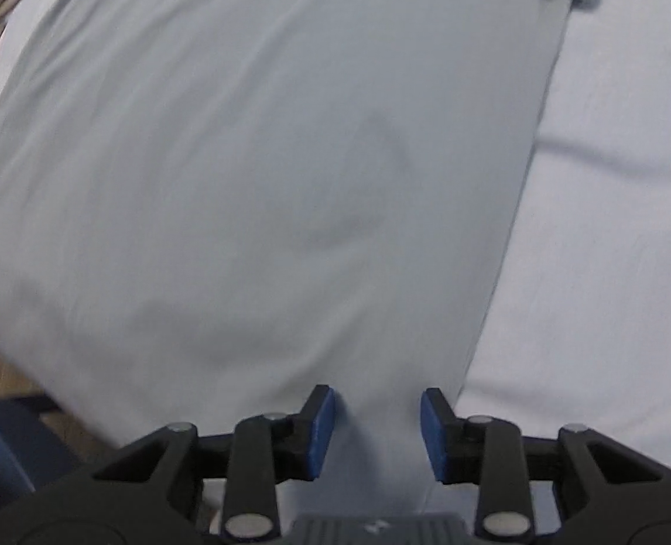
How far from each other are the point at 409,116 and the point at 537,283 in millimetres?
87

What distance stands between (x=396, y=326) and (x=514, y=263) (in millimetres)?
50

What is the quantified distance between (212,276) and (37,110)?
209 millimetres

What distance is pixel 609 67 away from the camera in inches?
6.38

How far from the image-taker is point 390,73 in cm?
18.2

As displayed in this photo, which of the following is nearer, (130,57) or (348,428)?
(348,428)

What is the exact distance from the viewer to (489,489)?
0.205ft

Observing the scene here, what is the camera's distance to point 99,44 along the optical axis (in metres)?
0.24

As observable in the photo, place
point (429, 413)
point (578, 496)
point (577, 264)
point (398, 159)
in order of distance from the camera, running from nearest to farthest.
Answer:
point (578, 496) < point (429, 413) < point (577, 264) < point (398, 159)

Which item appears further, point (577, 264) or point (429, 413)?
point (577, 264)

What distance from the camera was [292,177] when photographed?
180 mm

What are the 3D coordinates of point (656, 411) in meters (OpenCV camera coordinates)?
(0.122, 0.053, 0.129)

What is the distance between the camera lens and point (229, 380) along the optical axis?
0.17 meters

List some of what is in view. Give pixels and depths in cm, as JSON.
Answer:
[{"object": "pale bedsheet", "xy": [650, 147], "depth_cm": 15.0}]

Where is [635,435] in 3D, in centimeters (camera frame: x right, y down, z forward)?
(11.3, 6.2, 12.9)

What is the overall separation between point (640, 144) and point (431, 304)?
119 mm

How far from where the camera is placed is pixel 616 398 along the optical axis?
5.29 inches

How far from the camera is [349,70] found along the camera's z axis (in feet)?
0.61
